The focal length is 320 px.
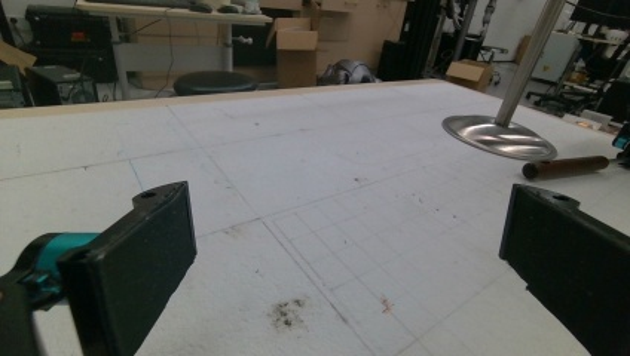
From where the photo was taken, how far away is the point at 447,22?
3.232 m

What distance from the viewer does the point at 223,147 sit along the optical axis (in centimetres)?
33.2

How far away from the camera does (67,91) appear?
1.370m

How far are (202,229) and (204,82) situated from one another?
1098mm

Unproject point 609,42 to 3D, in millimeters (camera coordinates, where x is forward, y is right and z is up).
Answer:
(2885, 2648, 1224)

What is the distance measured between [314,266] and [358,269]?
0.029m

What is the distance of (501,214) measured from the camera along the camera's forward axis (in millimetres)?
283

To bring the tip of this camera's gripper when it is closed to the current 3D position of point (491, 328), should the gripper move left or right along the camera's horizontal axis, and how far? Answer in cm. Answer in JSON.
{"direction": "right", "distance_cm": 8.9}

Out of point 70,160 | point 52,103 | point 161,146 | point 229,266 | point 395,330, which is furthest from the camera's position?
point 52,103

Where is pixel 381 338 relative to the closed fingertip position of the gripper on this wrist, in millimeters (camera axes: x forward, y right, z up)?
(52, 24, -76)

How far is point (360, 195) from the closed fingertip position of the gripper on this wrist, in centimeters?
17.3

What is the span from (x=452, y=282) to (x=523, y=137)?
0.333m

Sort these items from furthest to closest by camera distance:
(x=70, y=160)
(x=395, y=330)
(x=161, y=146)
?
(x=161, y=146) > (x=70, y=160) > (x=395, y=330)

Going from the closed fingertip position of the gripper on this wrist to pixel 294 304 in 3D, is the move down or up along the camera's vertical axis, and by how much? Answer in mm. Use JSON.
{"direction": "down", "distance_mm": 62}

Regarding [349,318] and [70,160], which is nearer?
[349,318]

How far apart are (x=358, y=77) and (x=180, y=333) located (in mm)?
2619

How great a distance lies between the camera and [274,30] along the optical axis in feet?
7.387

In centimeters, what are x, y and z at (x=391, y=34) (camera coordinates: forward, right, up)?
(310.0, 73.5, 138.5)

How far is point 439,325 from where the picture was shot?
0.177m

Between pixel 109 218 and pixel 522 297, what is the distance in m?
0.275

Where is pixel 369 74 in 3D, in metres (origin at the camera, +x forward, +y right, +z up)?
(2.615, 0.438, 0.839)

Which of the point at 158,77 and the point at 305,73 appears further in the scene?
the point at 305,73

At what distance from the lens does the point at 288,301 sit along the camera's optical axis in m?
0.179

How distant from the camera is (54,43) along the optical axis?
212.5 cm

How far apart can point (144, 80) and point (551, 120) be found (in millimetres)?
2063

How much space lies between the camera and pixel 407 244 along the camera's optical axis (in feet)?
0.766

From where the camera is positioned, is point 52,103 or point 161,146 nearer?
point 161,146
